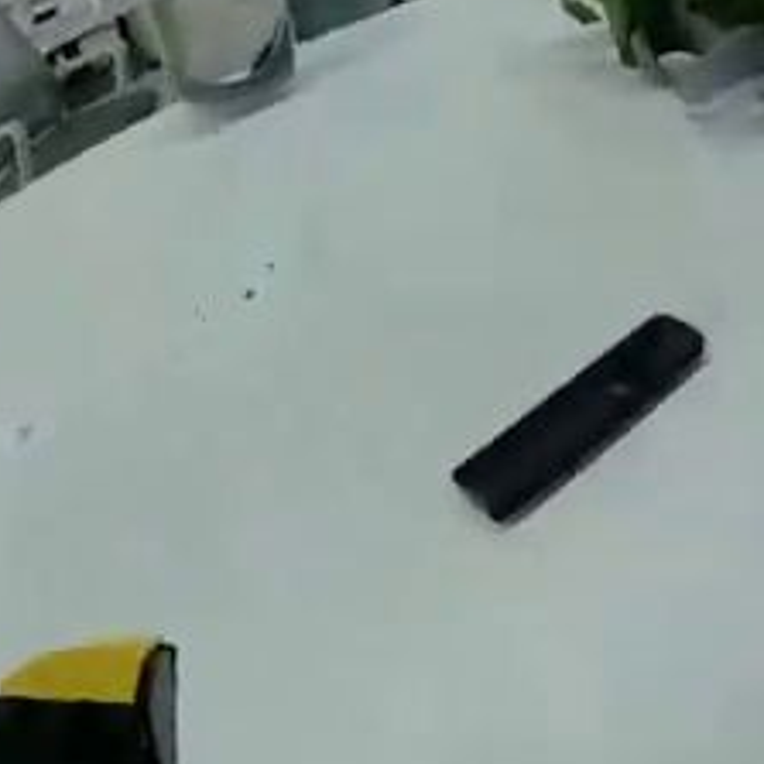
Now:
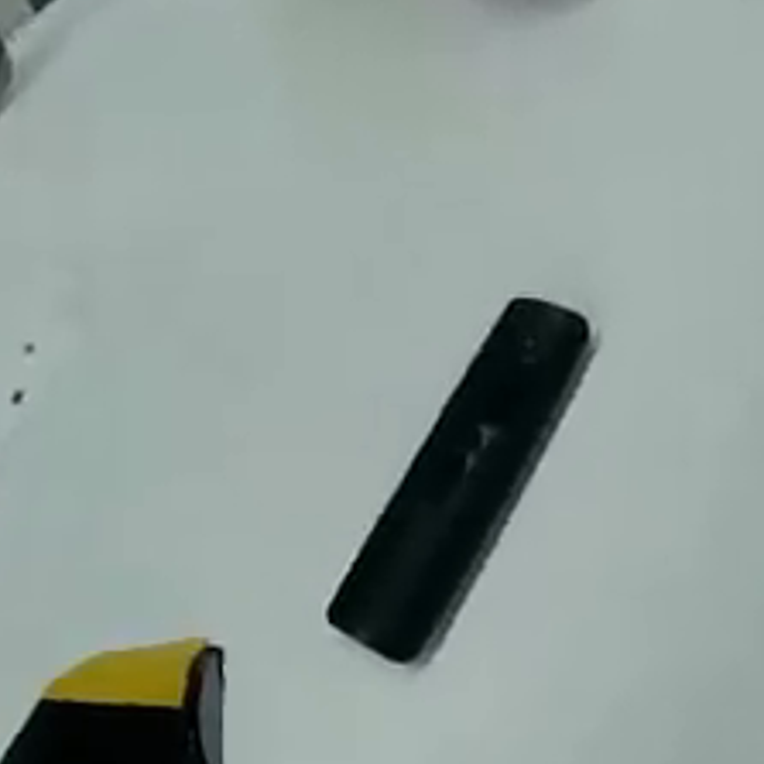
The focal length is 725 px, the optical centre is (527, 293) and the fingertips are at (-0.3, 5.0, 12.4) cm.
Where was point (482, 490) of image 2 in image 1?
[595, 425]
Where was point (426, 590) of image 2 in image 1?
[534, 478]
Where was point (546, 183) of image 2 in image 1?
[706, 252]
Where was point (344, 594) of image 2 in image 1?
[470, 465]
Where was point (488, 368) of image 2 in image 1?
[625, 351]
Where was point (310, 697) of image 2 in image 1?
[416, 533]
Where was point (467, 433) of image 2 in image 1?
[597, 385]
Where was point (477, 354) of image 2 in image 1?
[620, 341]
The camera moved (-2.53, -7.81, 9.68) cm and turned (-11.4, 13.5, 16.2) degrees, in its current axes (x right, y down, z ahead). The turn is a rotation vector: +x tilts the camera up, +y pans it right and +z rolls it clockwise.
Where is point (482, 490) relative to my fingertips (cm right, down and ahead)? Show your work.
Match in image 1: (595, 425)
Lens distortion: small
Without the rotation = (595, 425) rotated by (11.4, -13.5, -16.2) degrees = (439, 281)
Parallax in y = 281 - 490 = -209 px
Pixels from centre = 281 - 293 = -12 px
Depth = (focal length * move down - pixels from centre * move ahead) / parallax = (725 * (-7.81) - (-12) * 9.68) / (-209) = (-5662.25 - (-116.16)) / (-209) = -5546.09 / (-209) = 26.5 cm
Right of the camera: about -1.7 cm
Down from the camera: about 7.4 cm
Offset = (right, down, depth) - fingertips = (-1.7, 7.4, 26.5) - (-0.3, 5.0, 12.4) = (-1.4, 2.4, 14.1) cm
Between the fingers? no
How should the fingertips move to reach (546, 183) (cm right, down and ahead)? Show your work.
Match in image 1: (706, 252)
Lens distortion: small
Without the rotation = (706, 252) rotated by (11.4, -13.5, -16.2) degrees = (497, 83)
Parallax in y = 83 - 183 = -100 px
Pixels from centre = 83 - 293 = -210 px
Depth = (focal length * move down - pixels from centre * move ahead) / parallax = (725 * (-7.81) - (-210) * 9.68) / (-100) = (-5662.25 - (-2032.8)) / (-100) = -3629.45 / (-100) = 36.3 cm
Right of the camera = (x - centre x) * depth / focal length = (546 - 527) * 36.3 / 725 = 1.0 cm
Down from the camera = (y - centre y) * depth / focal length = (183 - 293) * 36.3 / 725 = -5.5 cm
Offset = (right, down, depth) - fingertips = (1.0, -5.5, 36.3) - (-0.3, 5.0, 12.4) = (1.3, -10.5, 23.9) cm
Between the fingers? no
